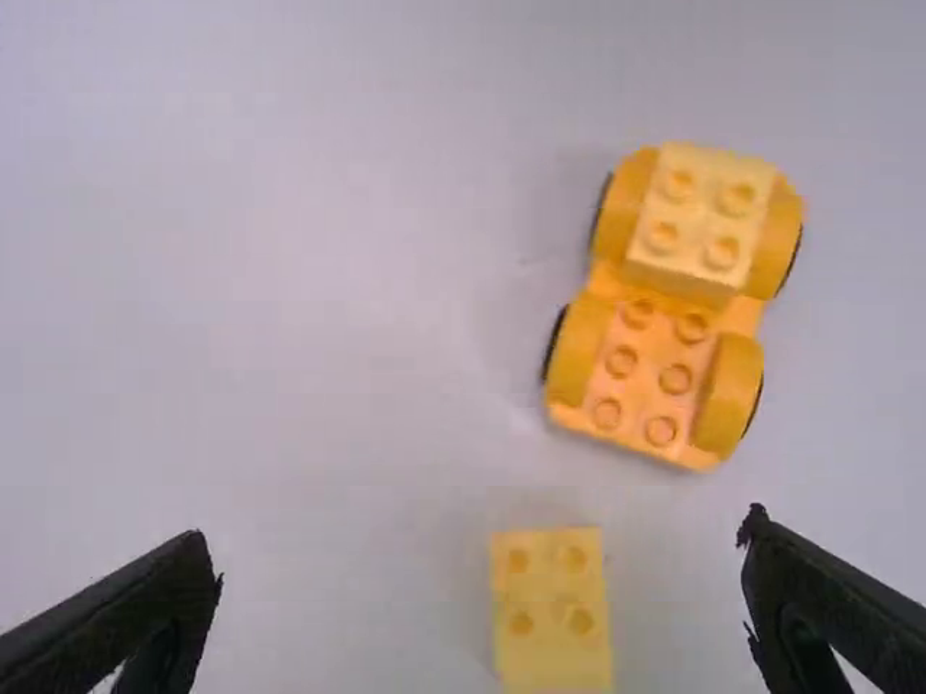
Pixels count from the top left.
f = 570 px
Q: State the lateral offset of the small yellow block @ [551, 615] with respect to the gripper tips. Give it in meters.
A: Measured left/right from the fingertips, the small yellow block @ [551, 615] sits 0.020m right.
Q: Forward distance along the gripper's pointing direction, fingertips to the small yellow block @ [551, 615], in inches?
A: Looking down the gripper's axis, the fingertips are behind the small yellow block @ [551, 615] by 1.4in.
